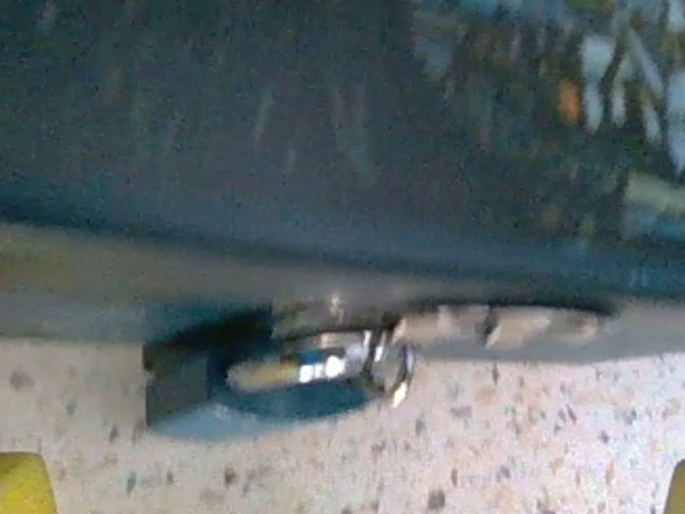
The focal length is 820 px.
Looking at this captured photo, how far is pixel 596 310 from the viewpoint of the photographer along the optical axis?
0.07 m

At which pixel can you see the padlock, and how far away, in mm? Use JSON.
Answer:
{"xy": [276, 368], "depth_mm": 89}

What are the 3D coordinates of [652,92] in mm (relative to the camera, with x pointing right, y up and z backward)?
(27, 14, -68)

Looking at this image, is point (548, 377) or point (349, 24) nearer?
point (349, 24)

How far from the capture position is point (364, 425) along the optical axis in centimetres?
13.4

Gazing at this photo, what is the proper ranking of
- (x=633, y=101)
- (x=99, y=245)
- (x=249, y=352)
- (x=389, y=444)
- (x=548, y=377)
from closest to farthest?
(x=99, y=245)
(x=633, y=101)
(x=249, y=352)
(x=389, y=444)
(x=548, y=377)

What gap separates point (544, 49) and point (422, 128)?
0.049 ft

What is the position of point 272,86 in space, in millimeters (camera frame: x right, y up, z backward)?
(-4, 11, -50)

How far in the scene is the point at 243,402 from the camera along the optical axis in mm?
96

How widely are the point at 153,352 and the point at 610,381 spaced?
0.311 feet

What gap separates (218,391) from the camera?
96 millimetres

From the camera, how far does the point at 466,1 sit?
0.06 metres

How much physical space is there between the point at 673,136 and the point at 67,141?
0.05 meters

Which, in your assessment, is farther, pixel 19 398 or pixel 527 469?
pixel 527 469

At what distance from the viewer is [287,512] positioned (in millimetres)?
125

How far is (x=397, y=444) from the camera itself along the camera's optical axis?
13.7 centimetres

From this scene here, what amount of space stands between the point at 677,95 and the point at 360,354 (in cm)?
4.0

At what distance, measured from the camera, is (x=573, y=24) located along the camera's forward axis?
6.5 cm
